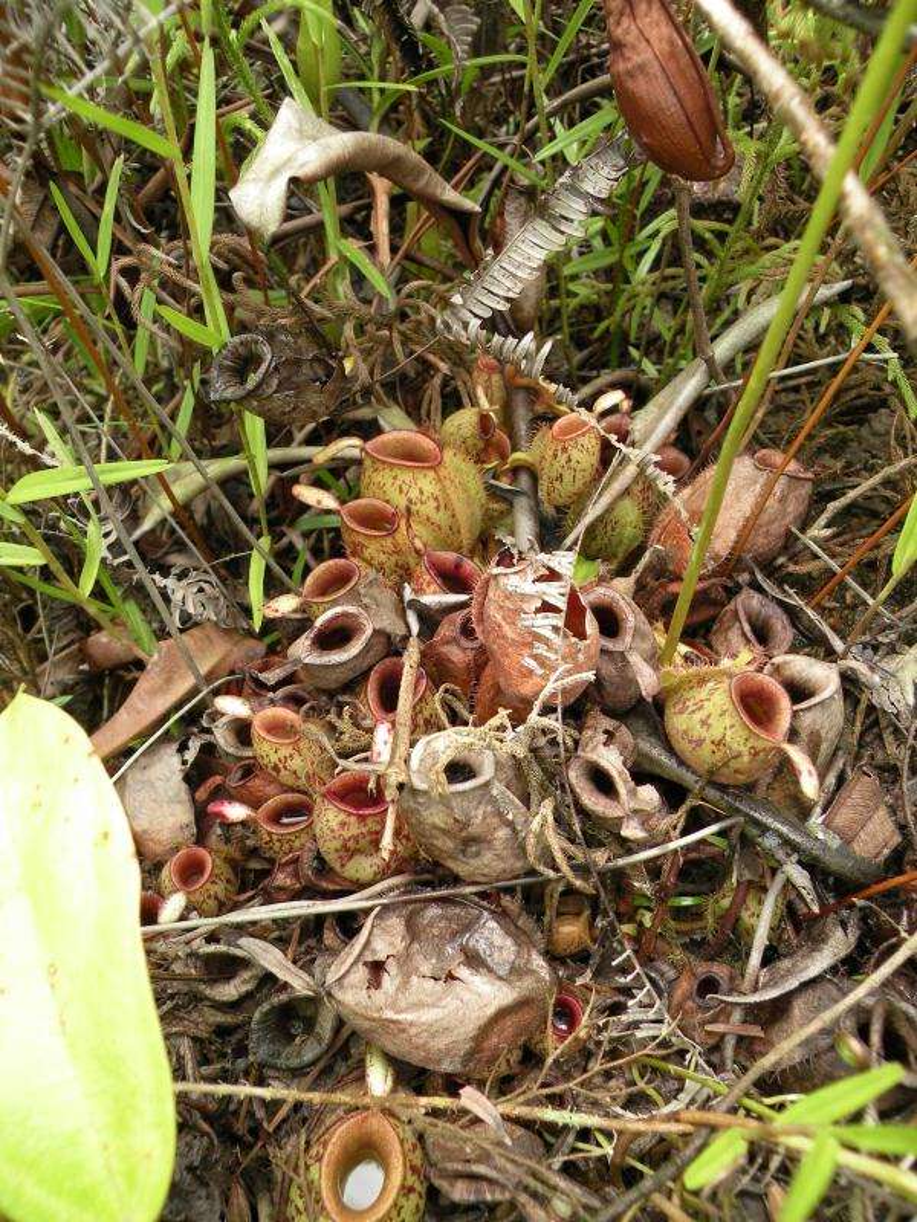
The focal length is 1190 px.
> Grasp planning: width of the green grass blade at column 205, row 150?
0.9 cm
> How far into the scene is the thin twig at column 422, row 895, counting from the camera?
48.9 cm
> How long is the thin twig at column 422, row 895 please?
25.1 cm
